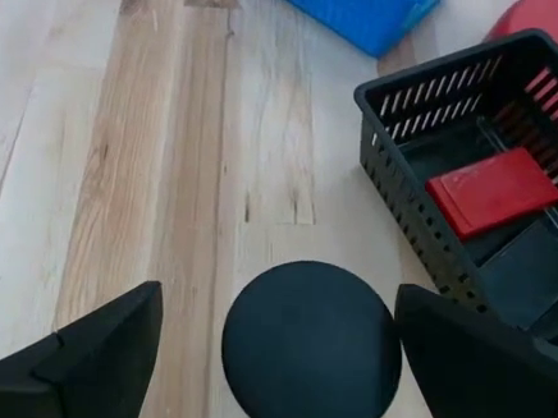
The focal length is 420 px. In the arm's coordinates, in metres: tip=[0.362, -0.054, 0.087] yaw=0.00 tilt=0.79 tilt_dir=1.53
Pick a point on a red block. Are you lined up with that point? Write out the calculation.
Red block: at (498, 189)
Going straight down, the gripper lands at: (281, 300)
Error right in the picture ~ 0.127 m
Error up in the picture ~ 0.080 m
Picture right, in the arm's axes = (cos(yaw), sin(yaw)) = (cos(0.00), sin(0.00)) = (1.000, 0.000)
Picture up, in the arm's axes = (-sin(yaw), cos(yaw)) = (0.000, 1.000)
Move = error right * picture right + error up * picture up = 0.127 * (1.000, 0.000) + 0.080 * (0.000, 1.000) = (0.127, 0.080) m
New position = tip + move = (0.362, -0.054) + (0.127, 0.080) = (0.489, 0.026) m
Distance to move = sqrt(0.127**2 + 0.080**2) = 0.150 m
Lined up (within 0.02 m)? 0.150 >= 0.02, so no
